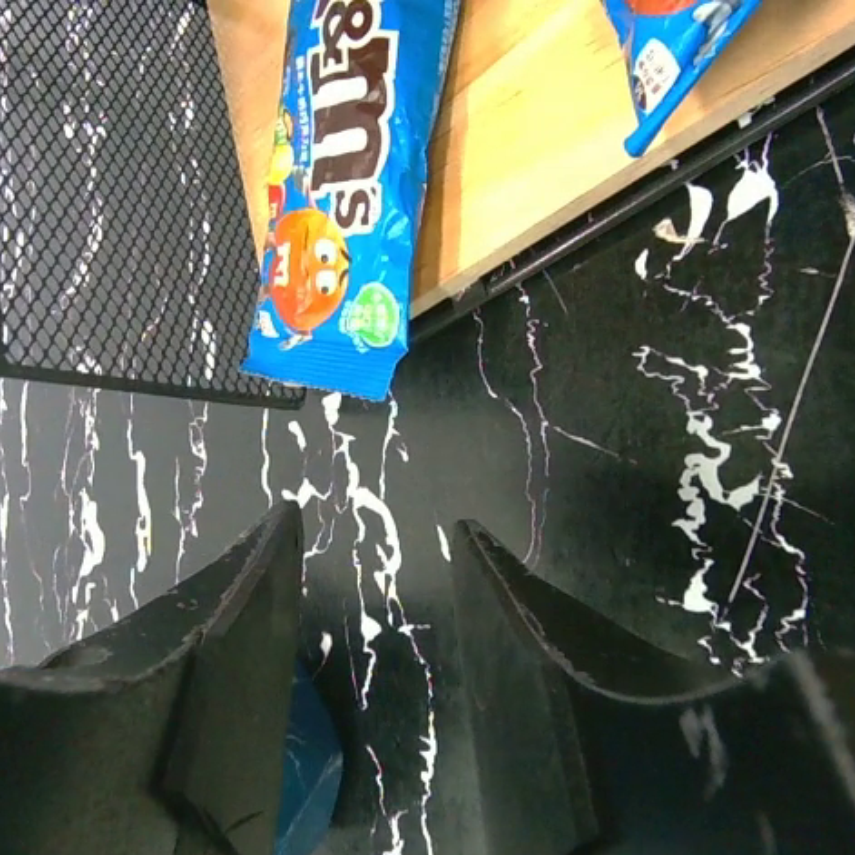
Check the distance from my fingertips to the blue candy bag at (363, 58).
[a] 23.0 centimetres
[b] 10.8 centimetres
b
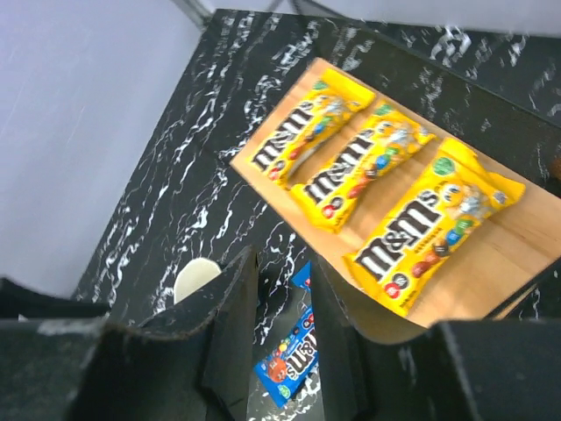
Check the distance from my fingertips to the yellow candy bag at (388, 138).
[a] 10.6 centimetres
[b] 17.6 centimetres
b
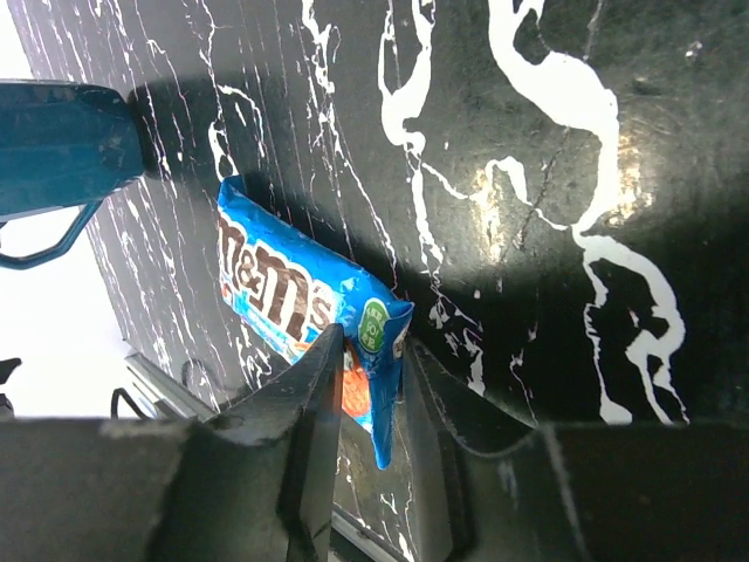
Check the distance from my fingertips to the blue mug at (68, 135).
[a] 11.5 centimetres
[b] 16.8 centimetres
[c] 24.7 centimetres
c
